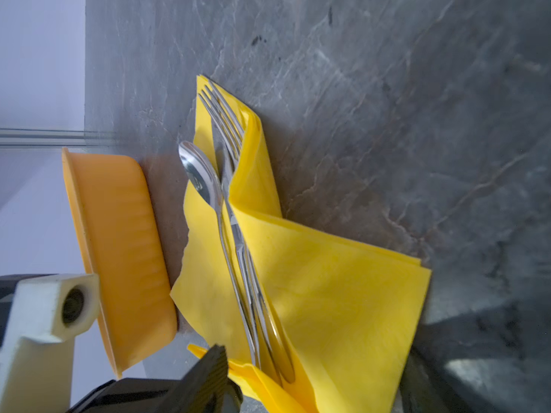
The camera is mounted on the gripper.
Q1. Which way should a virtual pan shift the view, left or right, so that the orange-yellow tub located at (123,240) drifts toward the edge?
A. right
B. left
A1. A.

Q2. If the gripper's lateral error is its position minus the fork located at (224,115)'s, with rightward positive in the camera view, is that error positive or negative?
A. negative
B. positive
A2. B.

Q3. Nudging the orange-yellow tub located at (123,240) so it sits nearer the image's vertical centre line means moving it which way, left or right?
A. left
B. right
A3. B.

